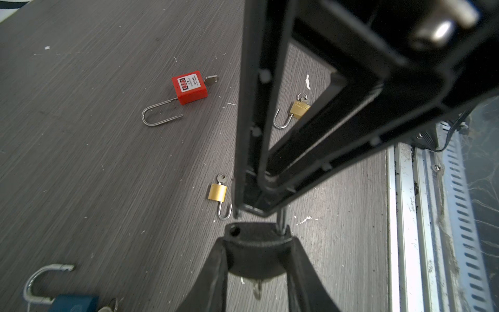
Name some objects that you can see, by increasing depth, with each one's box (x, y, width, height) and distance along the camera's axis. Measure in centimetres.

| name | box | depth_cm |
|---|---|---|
| blue padlock | [23, 264, 76, 48] | 17.0 |
| small brass padlock | [208, 174, 24, 46] | 22.7 |
| red padlock | [142, 71, 76, 56] | 27.3 |

